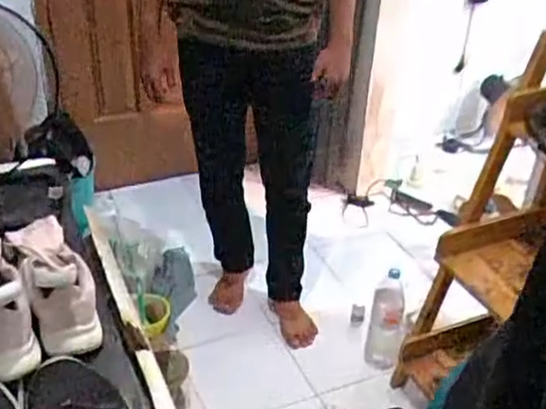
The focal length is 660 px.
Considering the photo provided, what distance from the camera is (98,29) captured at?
2136mm

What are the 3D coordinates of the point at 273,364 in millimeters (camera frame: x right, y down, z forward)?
(0, 428, 1765)

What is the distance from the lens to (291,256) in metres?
2.059

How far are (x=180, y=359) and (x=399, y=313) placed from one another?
582mm

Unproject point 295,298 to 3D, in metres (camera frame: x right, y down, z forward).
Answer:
(0.067, 0.284, 1.984)

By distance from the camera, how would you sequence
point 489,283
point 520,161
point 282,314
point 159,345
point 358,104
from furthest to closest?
1. point 520,161
2. point 358,104
3. point 282,314
4. point 159,345
5. point 489,283

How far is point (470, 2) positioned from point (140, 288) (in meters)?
1.633

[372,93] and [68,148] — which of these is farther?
[372,93]

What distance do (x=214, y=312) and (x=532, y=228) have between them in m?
0.902

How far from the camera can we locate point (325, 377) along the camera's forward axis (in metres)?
1.758

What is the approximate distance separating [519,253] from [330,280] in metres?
0.722

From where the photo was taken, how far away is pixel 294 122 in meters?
1.910

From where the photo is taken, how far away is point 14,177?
1.183 m

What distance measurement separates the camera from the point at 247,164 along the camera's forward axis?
6.274 feet

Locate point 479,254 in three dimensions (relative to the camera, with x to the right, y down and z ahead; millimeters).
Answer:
(454, 110, 1466)

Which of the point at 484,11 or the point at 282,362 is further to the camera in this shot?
the point at 484,11

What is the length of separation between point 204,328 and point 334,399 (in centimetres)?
40.9

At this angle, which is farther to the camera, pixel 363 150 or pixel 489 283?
pixel 363 150

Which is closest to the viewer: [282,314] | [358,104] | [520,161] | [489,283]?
[489,283]

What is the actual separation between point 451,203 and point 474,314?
2.814ft

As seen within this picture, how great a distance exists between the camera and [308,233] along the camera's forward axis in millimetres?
2150

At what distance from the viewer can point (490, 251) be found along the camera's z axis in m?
1.465

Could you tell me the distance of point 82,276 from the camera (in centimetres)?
88.1
